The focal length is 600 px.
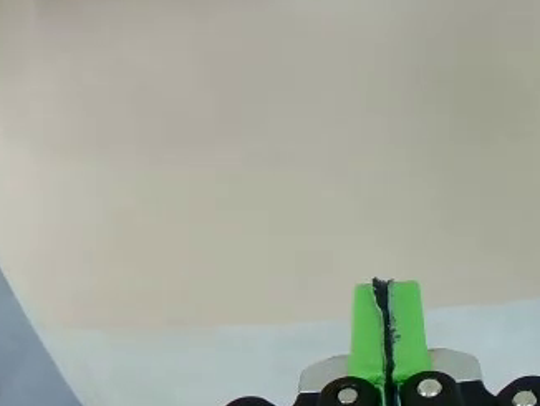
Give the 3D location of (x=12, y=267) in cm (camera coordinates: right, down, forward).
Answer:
(-26.3, 6.9, 57.3)

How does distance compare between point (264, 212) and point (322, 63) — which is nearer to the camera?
point (322, 63)

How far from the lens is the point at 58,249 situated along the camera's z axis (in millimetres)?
540

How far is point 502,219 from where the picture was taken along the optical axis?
41.9 centimetres

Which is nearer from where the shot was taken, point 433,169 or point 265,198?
point 433,169

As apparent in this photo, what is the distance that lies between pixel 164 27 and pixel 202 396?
1.771m

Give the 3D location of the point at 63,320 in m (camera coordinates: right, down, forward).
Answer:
(-0.216, 0.123, 0.593)

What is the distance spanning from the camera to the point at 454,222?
0.429 meters

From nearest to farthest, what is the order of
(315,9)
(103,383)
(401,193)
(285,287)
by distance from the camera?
(315,9)
(401,193)
(285,287)
(103,383)

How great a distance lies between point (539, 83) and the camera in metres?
0.361

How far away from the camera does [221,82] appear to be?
415mm

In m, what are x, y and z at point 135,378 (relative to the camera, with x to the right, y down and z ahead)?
(-0.483, 0.619, 2.026)

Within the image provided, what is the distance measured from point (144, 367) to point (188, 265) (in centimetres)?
159.4

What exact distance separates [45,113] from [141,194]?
104 millimetres

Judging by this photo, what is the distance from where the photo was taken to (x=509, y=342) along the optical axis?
126.9 cm

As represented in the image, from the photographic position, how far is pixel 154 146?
455 millimetres

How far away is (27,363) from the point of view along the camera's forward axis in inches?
85.35

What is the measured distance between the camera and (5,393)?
2.336 m

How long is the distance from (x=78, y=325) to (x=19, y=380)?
195.3 cm

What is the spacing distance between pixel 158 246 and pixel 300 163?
0.154 metres

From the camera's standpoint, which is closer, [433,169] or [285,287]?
[433,169]

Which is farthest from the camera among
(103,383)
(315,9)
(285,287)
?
(103,383)

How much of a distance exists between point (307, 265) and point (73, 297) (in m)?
0.246
